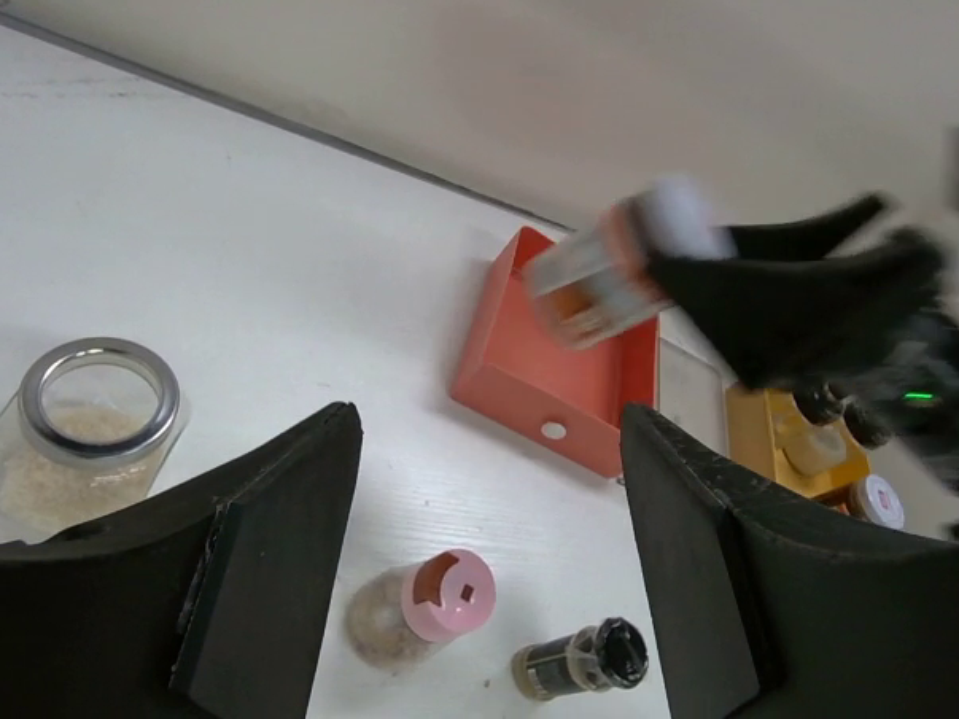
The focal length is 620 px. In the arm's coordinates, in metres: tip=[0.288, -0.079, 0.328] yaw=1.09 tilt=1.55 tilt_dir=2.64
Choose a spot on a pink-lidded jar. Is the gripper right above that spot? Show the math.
Pink-lidded jar: pixel (422, 606)
Where the gripper would land: (229, 654)
Gap right in the picture ~ 0.081 m
Gap up in the picture ~ 0.016 m
Picture right, in the arm's axes = (cos(yaw), sin(yaw)) = (cos(1.09), sin(1.09)) = (0.462, 0.887)
Picture up, in the arm's axes = (-sin(yaw), cos(yaw)) = (-0.887, 0.462)
Move = gap right * picture right + gap up * picture up = 0.081 * (0.462, 0.887) + 0.016 * (-0.887, 0.462) = (0.023, 0.079) m
Goal = tip + move = (0.288, -0.079) + (0.023, 0.079) = (0.311, 0.000) m
Distance to move = sqrt(0.023**2 + 0.079**2) = 0.082 m
Lined up (within 0.02 m)? 0.082 >= 0.02, so no
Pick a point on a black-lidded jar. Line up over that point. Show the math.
Black-lidded jar: pixel (598, 659)
Where the gripper would land: (229, 654)
Gap right in the picture ~ 0.201 m
Gap up in the picture ~ 0.000 m
Picture right, in the arm's axes = (cos(yaw), sin(yaw)) = (cos(1.09), sin(1.09)) = (0.462, 0.887)
Picture up, in the arm's axes = (-sin(yaw), cos(yaw)) = (-0.887, 0.462)
Move = gap right * picture right + gap up * picture up = 0.201 * (0.462, 0.887) + 0.000 * (-0.887, 0.462) = (0.093, 0.178) m
Goal = tip + move = (0.288, -0.079) + (0.093, 0.178) = (0.381, 0.099) m
Distance to move = sqrt(0.093**2 + 0.178**2) = 0.201 m
Lined up before moving (within 0.02 m)? 0.201 >= 0.02, so no
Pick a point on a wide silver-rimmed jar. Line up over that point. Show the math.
Wide silver-rimmed jar: pixel (93, 420)
Where the gripper would land: (229, 654)
Gap right in the picture ~ -0.115 m
Gap up in the picture ~ 0.119 m
Picture right, in the arm's axes = (cos(yaw), sin(yaw)) = (cos(1.09), sin(1.09)) = (0.462, 0.887)
Picture up, in the arm's axes = (-sin(yaw), cos(yaw)) = (-0.887, 0.462)
Move = gap right * picture right + gap up * picture up = -0.115 * (0.462, 0.887) + 0.119 * (-0.887, 0.462) = (-0.159, -0.047) m
Goal = tip + move = (0.288, -0.079) + (-0.159, -0.047) = (0.129, -0.126) m
Distance to move = sqrt((-0.159)**2 + (-0.047)**2) = 0.166 m
Lined up before moving (within 0.02 m)? 0.166 >= 0.02, so no
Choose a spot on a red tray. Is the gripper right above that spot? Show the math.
Red tray: pixel (503, 376)
Where the gripper would land: (229, 654)
Gap right in the picture ~ 0.150 m
Gap up in the picture ~ 0.215 m
Picture right, in the arm's axes = (cos(yaw), sin(yaw)) = (cos(1.09), sin(1.09)) = (0.462, 0.887)
Picture up, in the arm's axes = (-sin(yaw), cos(yaw)) = (-0.887, 0.462)
Move = gap right * picture right + gap up * picture up = 0.150 * (0.462, 0.887) + 0.215 * (-0.887, 0.462) = (-0.121, 0.232) m
Goal = tip + move = (0.288, -0.079) + (-0.121, 0.232) = (0.167, 0.153) m
Distance to move = sqrt((-0.121)**2 + 0.232**2) = 0.262 m
Lined up (within 0.02 m)? 0.262 >= 0.02, so no
